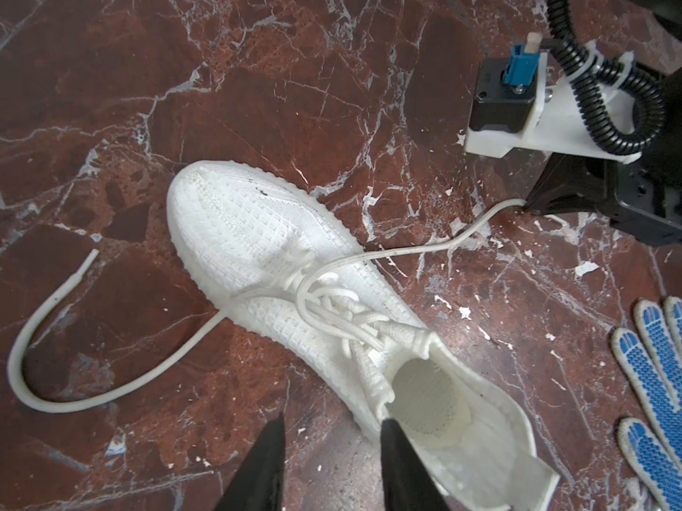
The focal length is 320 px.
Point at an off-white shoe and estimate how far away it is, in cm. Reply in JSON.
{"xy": [257, 240], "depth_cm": 20.0}
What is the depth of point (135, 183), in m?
0.215
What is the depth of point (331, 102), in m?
0.260
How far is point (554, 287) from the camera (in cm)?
27.7
